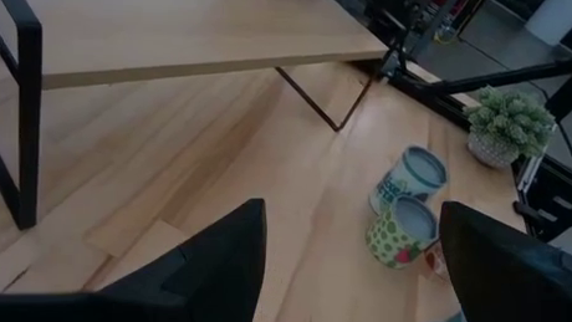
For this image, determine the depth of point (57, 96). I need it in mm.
around 435 mm
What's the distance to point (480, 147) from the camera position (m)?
around 0.688 m
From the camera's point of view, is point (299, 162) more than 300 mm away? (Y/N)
Y
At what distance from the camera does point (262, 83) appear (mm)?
around 607 mm
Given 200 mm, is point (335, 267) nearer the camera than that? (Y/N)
N
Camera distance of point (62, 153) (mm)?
around 390 mm
